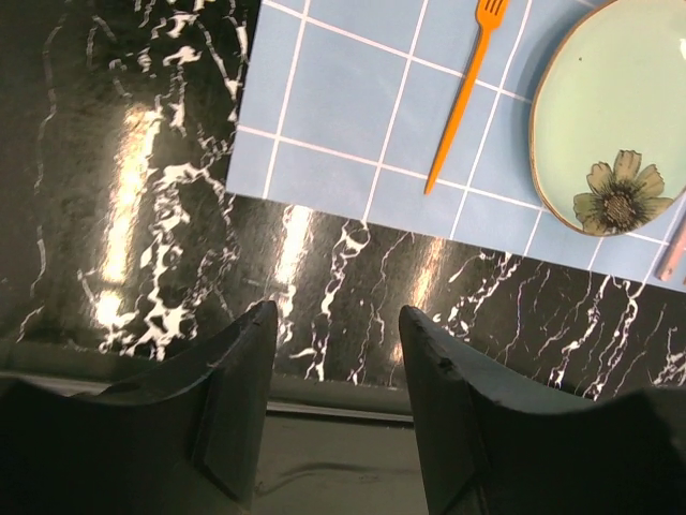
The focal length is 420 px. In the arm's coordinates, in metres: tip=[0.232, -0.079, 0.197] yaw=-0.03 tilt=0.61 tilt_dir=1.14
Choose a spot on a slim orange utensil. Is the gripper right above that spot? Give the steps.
Slim orange utensil: pixel (491, 21)
Spot straight below the gripper: (276, 214)
Gap right in the image ≈ 0.165 m
Gap up in the image ≈ 0.144 m
Image right, in the arm's axes = (cos(yaw), sin(yaw)) = (cos(-0.03), sin(-0.03)) = (1.000, -0.030)
Image up, in the arm's axes = (-sin(yaw), cos(yaw)) = (0.030, 1.000)
Move = gap right × image right + gap up × image up = 0.165 × (1.000, -0.030) + 0.144 × (0.030, 1.000) = (0.169, 0.139) m
Target = tip + move = (0.232, -0.079) + (0.169, 0.139) = (0.401, 0.060) m
Length of the move = √(0.169² + 0.139²) = 0.219 m
Lined up (within 0.02 m)? 0.219 ≥ 0.02, so no
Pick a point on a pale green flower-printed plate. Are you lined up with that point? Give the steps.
Pale green flower-printed plate: pixel (608, 117)
Spot straight below the gripper: (276, 214)
Gap right in the image ≈ 0.289 m
Gap up in the image ≈ 0.079 m
Image right, in the arm's axes = (cos(yaw), sin(yaw)) = (cos(-0.03), sin(-0.03)) = (1.000, -0.030)
Image up, in the arm's axes = (-sin(yaw), cos(yaw)) = (0.030, 1.000)
Move = gap right × image right + gap up × image up = 0.289 × (1.000, -0.030) + 0.079 × (0.030, 1.000) = (0.291, 0.070) m
Target = tip + move = (0.232, -0.079) + (0.291, 0.070) = (0.523, -0.009) m
Length of the move = √(0.291² + 0.070²) = 0.299 m
Lined up (within 0.02 m)? 0.299 ≥ 0.02, so no
